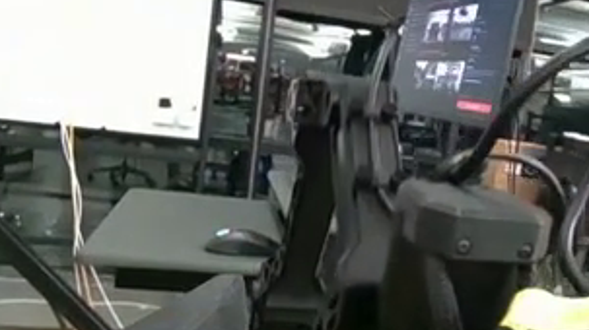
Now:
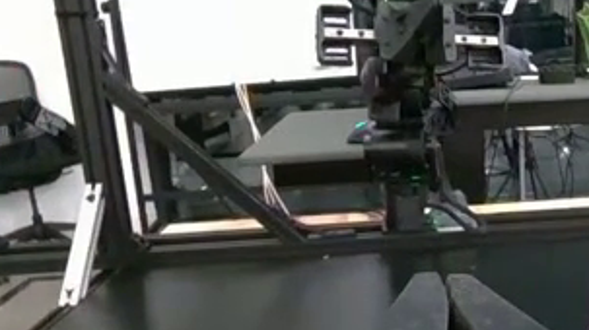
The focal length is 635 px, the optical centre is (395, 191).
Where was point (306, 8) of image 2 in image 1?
[156, 61]
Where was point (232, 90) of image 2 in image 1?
[55, 128]
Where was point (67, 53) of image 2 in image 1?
out of view
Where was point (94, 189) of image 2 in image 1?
out of view
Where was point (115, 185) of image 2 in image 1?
out of view
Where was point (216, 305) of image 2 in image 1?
out of view
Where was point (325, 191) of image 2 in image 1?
[171, 300]
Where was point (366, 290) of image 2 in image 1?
out of view
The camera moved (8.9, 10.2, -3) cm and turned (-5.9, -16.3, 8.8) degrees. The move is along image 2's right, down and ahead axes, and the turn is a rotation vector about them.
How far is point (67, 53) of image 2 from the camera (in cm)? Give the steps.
Same point in image 1: out of view, so can't triangulate
Depth ≈ 72.5 cm
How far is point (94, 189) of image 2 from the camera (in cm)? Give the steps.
Same point in image 1: out of view, so can't triangulate
Depth ≈ 75.7 cm
